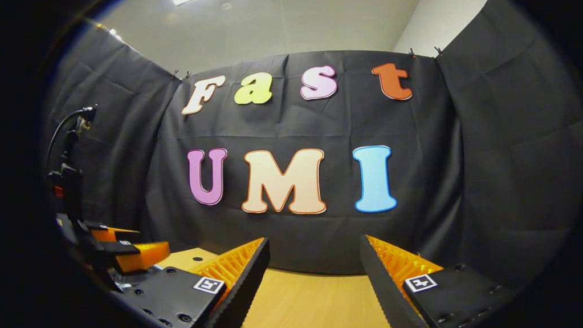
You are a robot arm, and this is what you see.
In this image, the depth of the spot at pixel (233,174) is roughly 0.855 m.
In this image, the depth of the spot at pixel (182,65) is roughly 2.438 m.
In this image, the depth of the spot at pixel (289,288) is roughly 0.584 m.
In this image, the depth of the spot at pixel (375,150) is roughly 0.734 m.
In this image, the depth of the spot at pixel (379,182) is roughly 0.692 m.
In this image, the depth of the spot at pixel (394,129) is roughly 0.729 m.
